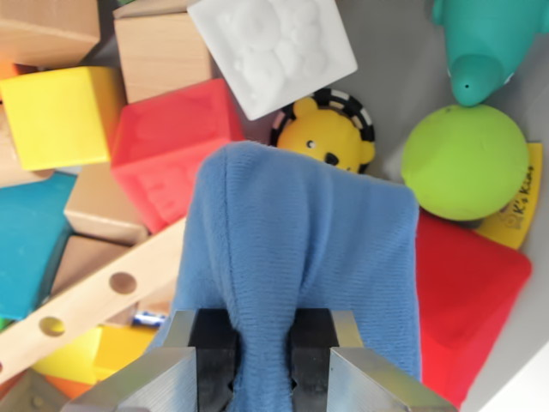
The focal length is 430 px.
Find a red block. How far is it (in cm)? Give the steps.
Position in the image: (168, 132)
Edge pixels: (115, 177), (242, 134)
Size in pixels = sqrt((242 - 115)^2 + (177 - 134)^2) = 134 px
Actual size: about 6.4 cm
Distance from the camera = focal length * actual size / size in pixels = 430 * 6.4 / 134 = 20.5 cm
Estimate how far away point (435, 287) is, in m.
0.205
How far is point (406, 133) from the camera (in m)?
0.256
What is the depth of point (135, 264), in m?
0.221
